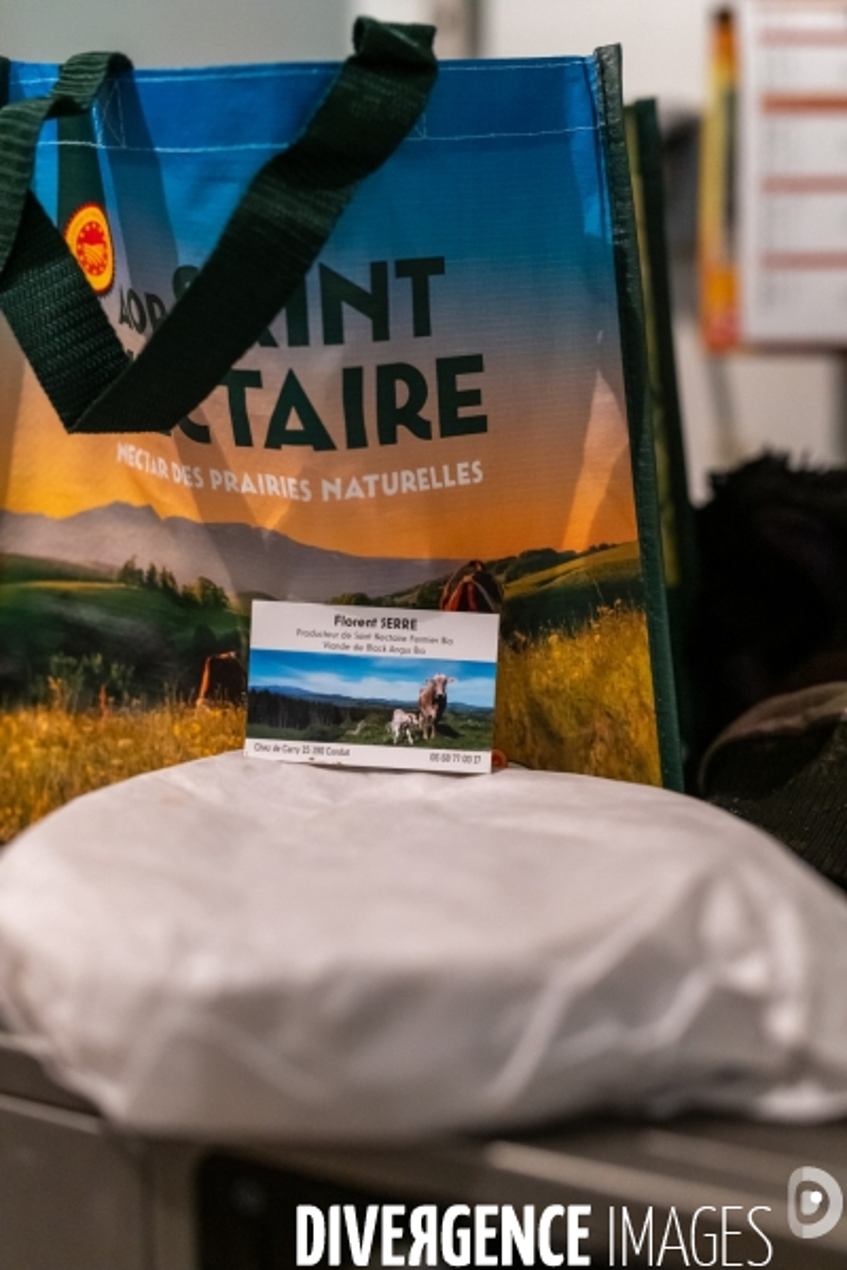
the business card depth estimate: 59.9 centimetres
longest extent of the business card: 8.5 centimetres
